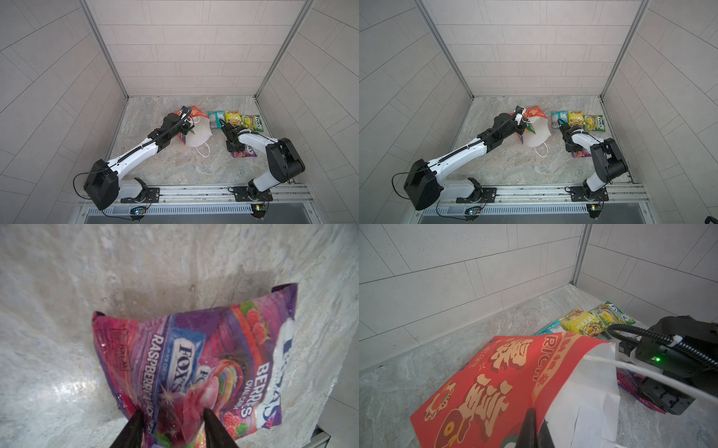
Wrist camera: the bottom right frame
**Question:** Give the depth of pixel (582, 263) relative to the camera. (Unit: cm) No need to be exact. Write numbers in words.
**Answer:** sixty-eight centimetres

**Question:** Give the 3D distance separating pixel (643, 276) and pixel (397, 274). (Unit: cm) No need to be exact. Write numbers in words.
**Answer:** eighty-five centimetres

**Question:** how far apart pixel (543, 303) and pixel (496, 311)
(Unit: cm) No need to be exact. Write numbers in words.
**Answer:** twenty-one centimetres

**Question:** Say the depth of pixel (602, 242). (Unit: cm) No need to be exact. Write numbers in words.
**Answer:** fifty-nine centimetres

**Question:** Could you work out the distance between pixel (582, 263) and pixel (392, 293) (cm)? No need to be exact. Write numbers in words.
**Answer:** seventy-eight centimetres

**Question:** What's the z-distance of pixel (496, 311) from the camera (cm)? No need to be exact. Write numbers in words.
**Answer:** fifty-four centimetres

